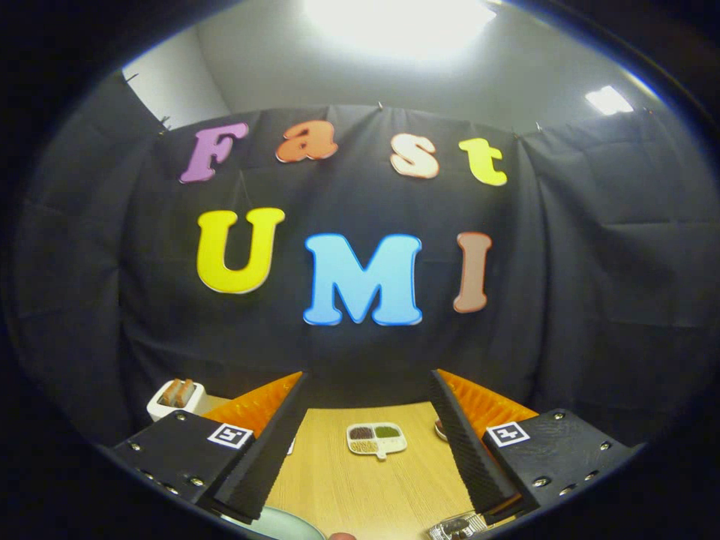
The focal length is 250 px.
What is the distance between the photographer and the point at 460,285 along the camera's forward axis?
2.593 feet

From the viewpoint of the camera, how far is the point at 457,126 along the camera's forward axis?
0.898 meters

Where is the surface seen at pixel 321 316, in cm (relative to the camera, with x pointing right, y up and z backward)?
(-11.5, -15.8, -70.8)

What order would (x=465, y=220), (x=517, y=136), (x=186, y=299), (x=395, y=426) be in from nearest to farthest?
(x=395, y=426) → (x=186, y=299) → (x=465, y=220) → (x=517, y=136)

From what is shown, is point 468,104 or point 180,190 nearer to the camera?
point 180,190

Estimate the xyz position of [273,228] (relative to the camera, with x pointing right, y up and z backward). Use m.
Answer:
(-0.272, 0.151, -0.729)

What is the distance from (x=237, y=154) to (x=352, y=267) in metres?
0.665

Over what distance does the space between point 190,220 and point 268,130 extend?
1.623 feet

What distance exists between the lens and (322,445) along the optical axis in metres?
0.483

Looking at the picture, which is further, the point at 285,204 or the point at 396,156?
the point at 396,156

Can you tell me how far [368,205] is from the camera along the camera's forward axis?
2.557 ft

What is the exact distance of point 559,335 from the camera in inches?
24.99

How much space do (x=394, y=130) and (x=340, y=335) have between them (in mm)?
914

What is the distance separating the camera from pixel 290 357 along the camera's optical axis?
27.04 inches

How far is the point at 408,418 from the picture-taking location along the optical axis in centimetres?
64.0

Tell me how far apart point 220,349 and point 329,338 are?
0.362 m

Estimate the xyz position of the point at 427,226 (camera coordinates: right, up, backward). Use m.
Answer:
(0.228, 0.172, -0.798)

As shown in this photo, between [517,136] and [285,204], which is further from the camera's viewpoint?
[517,136]

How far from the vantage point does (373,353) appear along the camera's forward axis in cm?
72.5

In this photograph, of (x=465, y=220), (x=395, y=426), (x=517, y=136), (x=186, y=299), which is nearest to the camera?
(x=395, y=426)

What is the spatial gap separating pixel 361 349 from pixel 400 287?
9.95 inches

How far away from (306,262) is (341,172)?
1.241 feet

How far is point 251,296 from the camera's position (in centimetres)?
69.3
